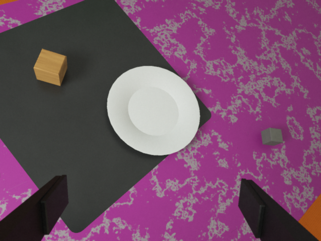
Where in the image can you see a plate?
(153, 110)

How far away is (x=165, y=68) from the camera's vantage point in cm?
44.3

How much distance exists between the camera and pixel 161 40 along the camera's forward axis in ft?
1.518

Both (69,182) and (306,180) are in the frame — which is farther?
(306,180)

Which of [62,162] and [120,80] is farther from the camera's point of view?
[120,80]

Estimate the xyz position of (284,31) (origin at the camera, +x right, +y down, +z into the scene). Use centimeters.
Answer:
(29.1, -20.8, 58.2)

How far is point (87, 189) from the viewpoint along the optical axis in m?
0.335

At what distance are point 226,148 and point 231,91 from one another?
0.114 m

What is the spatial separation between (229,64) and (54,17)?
1.080ft

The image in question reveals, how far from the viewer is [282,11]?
608mm

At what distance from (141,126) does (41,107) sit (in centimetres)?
14.7

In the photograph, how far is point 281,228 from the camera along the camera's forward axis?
0.093 metres

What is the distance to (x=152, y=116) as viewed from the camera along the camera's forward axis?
15.67 inches

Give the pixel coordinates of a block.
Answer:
(50, 67)

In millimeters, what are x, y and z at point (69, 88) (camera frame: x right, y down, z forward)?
(-138, -49, 377)

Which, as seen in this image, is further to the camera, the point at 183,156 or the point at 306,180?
the point at 306,180

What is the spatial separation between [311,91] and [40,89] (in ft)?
1.757

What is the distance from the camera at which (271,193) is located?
1.375 feet

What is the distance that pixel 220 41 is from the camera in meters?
0.508
